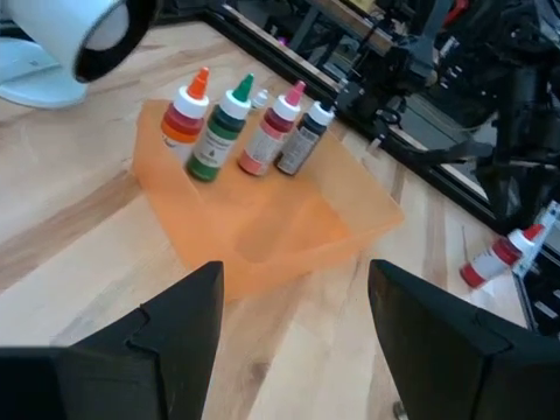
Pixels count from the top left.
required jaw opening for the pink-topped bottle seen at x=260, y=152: 31 millimeters
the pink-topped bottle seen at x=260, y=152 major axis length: 118 millimeters
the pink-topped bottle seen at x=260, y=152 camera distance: 429 millimeters
